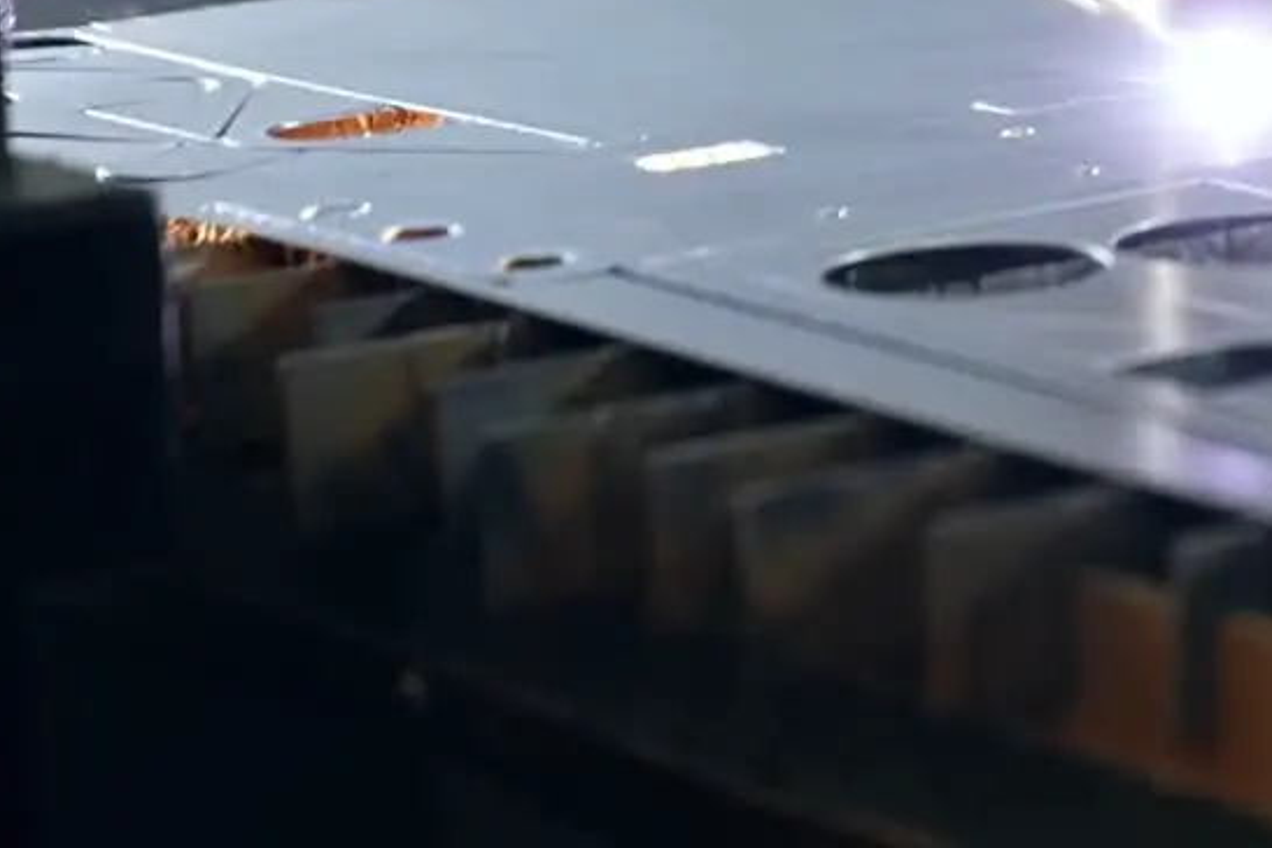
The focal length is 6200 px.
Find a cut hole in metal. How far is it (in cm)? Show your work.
Pixel: (963, 271)
Edge pixels: (821, 276), (1098, 264)
Apparent size = √((1098 - 821)² + (276 - 264)²) = 277 px
True size ≈ 9.1 cm
Distance = focal length · true size / apparent size = 6200 · 9.1 / 277 = 203.7 cm
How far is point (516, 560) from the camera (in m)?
1.871
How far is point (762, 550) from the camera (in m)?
1.806
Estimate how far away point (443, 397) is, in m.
1.893
